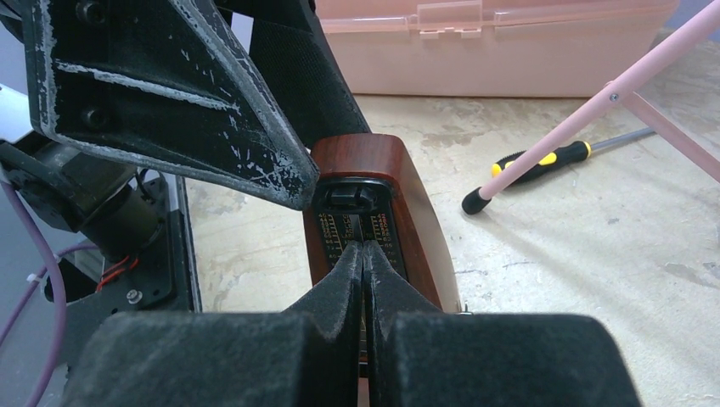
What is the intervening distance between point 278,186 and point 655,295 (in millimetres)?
306

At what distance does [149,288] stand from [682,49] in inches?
17.71

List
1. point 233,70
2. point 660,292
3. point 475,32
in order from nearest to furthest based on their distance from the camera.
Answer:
point 233,70, point 660,292, point 475,32

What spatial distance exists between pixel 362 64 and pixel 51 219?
14.74 inches

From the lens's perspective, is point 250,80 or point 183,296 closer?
point 250,80

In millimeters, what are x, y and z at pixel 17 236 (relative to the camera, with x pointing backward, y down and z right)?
(-453, 34, -435)

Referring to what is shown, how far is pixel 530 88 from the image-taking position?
44.5cm

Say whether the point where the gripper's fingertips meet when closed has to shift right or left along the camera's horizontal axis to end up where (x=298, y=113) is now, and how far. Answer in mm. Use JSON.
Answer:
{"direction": "left", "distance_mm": 30}

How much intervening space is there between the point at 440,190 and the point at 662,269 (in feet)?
0.65

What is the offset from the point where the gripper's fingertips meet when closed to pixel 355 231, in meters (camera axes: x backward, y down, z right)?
(0.007, -0.007, -0.003)

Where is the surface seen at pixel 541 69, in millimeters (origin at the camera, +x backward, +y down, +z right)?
(-419, -161, 200)

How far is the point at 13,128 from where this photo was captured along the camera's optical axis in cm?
28.9

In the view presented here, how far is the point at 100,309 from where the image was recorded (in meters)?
0.35

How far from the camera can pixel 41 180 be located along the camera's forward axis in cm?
28.6

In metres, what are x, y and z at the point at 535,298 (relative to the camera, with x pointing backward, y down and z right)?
(-0.293, 0.071, 0.134)

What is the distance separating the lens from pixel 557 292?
0.29 m

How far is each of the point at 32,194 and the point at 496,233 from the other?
1.282ft

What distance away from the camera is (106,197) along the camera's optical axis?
0.33m

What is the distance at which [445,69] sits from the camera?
453 mm

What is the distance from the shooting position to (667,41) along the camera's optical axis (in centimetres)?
21.1

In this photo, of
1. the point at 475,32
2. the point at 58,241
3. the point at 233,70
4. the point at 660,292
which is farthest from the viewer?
the point at 58,241

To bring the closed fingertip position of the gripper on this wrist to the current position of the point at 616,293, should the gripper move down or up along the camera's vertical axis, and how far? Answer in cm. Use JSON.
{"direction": "down", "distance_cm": 5.0}

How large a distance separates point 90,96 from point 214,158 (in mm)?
44

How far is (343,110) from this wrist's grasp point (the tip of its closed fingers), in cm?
6.1

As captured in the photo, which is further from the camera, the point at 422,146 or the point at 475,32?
the point at 422,146

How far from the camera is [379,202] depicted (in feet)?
0.45

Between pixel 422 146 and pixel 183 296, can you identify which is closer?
pixel 183 296
